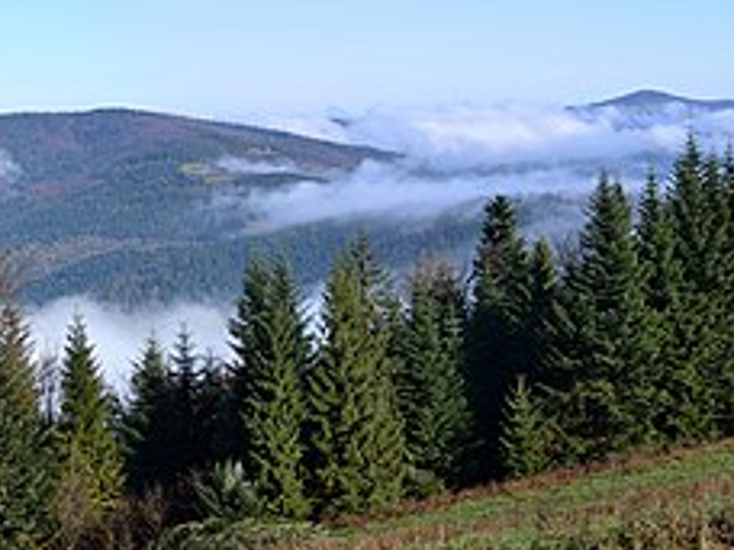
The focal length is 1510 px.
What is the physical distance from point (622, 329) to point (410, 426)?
937 centimetres

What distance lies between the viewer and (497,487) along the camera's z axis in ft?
167

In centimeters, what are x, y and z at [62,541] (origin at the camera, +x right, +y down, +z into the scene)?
(-1085, 944, 5311)

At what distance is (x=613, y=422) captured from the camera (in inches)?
2347

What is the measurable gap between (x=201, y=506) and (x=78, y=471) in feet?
18.0

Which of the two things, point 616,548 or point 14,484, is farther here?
point 14,484

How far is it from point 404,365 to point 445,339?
4.71 metres

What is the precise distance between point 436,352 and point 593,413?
6672mm

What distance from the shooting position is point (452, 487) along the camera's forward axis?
6248cm

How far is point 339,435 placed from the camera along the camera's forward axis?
56802mm

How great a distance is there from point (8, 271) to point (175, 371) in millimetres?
11350

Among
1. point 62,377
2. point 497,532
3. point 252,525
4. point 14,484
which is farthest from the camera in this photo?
point 62,377

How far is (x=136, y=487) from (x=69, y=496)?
10960 mm

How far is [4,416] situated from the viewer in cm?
5252

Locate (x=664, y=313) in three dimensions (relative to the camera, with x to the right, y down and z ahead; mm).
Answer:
(11891, 1523, 61767)

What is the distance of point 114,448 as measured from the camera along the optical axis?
201 feet

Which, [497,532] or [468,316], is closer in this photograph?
[497,532]

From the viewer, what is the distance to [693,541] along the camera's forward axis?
22186 millimetres

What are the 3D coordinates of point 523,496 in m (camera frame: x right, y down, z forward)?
(4.57, 6.61, 45.60)

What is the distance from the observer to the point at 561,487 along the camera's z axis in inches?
1861

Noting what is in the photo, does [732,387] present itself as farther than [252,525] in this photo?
Yes

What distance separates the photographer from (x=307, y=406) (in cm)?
5661

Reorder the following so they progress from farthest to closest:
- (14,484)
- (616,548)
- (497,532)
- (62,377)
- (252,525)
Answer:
(62,377)
(14,484)
(252,525)
(497,532)
(616,548)
